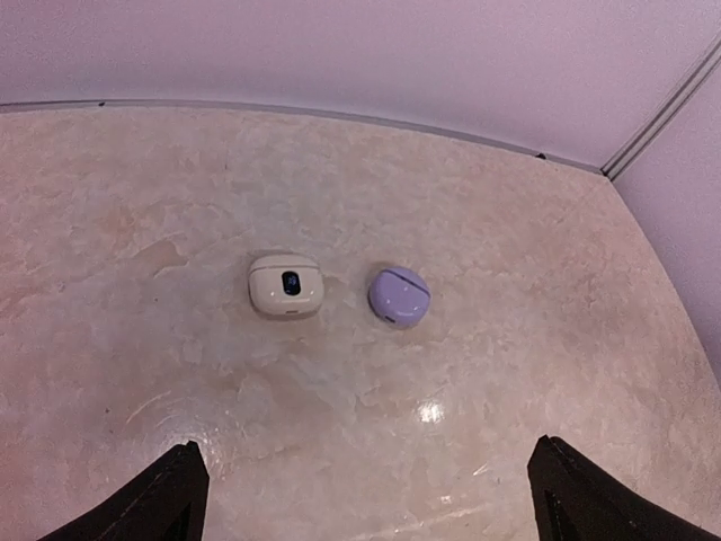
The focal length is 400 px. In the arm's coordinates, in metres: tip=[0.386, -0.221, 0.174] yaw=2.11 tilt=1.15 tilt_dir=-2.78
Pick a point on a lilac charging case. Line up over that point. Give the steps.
Lilac charging case: at (399, 295)
Going straight down, the gripper lands at: (273, 504)
Offset right in the picture ≈ 0.079 m
Offset up in the picture ≈ 0.155 m
Picture right, in the arm's axes = (cos(yaw), sin(yaw)) = (cos(2.11), sin(2.11)) = (-0.513, 0.858)
Picture up, in the arm's axes = (-sin(yaw), cos(yaw)) = (-0.858, -0.513)
Move = offset right × picture right + offset up × picture up = 0.079 × (-0.513, 0.858) + 0.155 × (-0.858, -0.513) = (-0.174, -0.012) m
Goal = tip + move = (0.386, -0.221) + (-0.174, -0.012) = (0.212, -0.233) m
Length of the move = √((-0.174)² + (-0.012)²) = 0.174 m
Lined up already (within 0.02 m)? 0.174 ≥ 0.02, so no
